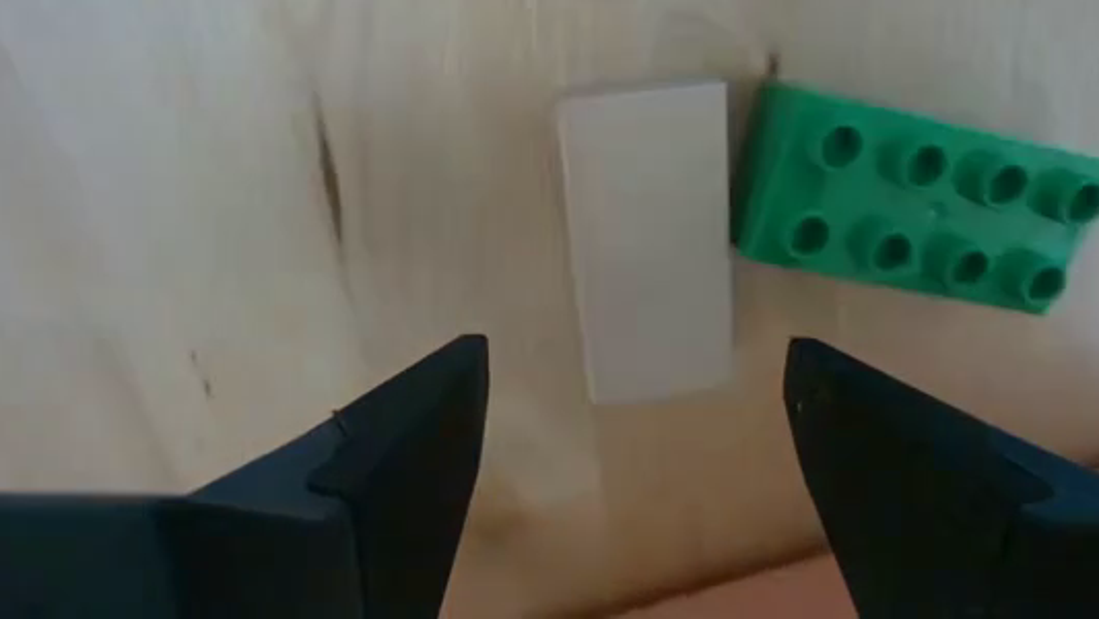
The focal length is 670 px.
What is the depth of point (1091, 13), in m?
0.16
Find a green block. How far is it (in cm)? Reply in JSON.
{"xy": [924, 199], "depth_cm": 15.1}
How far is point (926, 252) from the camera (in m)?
0.16
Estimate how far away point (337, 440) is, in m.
0.07
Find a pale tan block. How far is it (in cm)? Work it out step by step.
Location: (646, 242)
Edge pixels: (644, 85), (646, 401)
Size in pixels = √((646 − 644)² + (401 − 85)²) = 316 px
Real size ≈ 8.3 cm
Distance = focal length × real size ÷ size in pixels = 670 × 8.3 ÷ 316 = 17.6 cm
